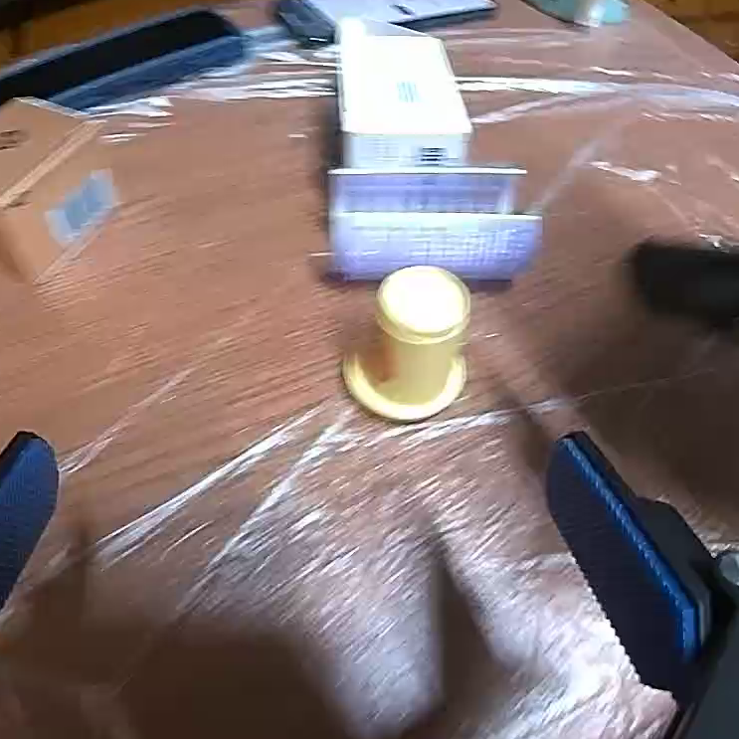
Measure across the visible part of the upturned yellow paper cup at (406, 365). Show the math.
True size: about 4.9 cm
Endpoints: (383, 417), (450, 273)
Apparent size = sqrt((450 - 383)^2 + (417 - 273)^2) = 159 px
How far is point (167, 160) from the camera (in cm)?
28.3
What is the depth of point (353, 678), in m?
0.140
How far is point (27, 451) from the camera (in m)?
0.099
